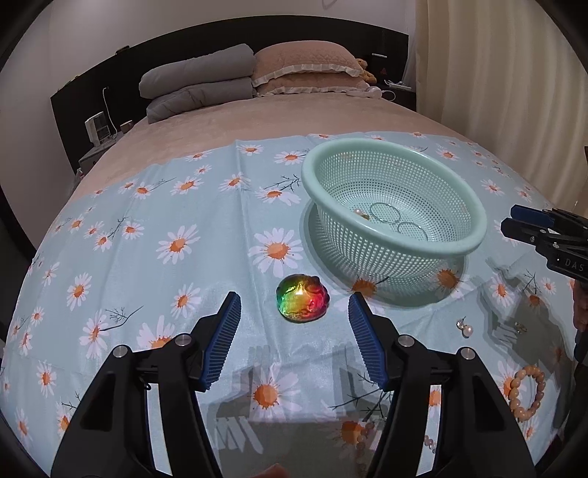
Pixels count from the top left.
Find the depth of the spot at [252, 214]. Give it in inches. roughly 11.0 inches
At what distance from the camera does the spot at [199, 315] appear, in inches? roughly 7.4 inches
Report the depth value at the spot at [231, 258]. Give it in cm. roughly 23.5 centimeters
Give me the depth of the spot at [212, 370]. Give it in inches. roughly 2.7 inches
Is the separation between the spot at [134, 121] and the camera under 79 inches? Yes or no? yes
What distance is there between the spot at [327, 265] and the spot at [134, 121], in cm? roughly 168.4 centimeters
